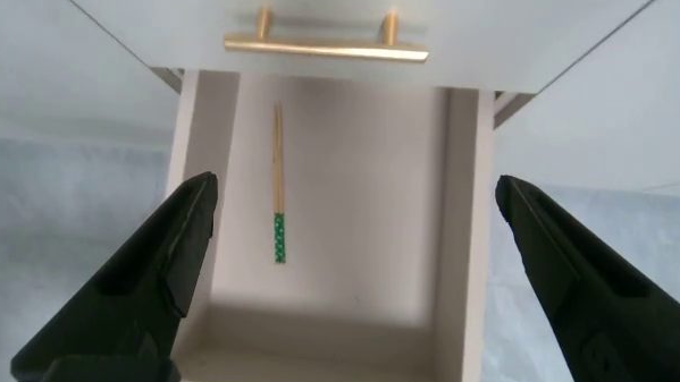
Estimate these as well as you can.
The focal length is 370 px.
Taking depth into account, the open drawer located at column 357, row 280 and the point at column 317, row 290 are 0.058 m apart.
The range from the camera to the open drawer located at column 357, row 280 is 0.522 m.
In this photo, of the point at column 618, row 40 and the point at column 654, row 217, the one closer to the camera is the point at column 618, row 40.
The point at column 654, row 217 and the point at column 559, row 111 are 0.666 m apart.
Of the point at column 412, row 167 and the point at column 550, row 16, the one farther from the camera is the point at column 412, row 167.
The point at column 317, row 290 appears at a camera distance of 0.525 m.
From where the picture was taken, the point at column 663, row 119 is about 0.408 m away.
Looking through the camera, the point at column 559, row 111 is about 0.406 m away.
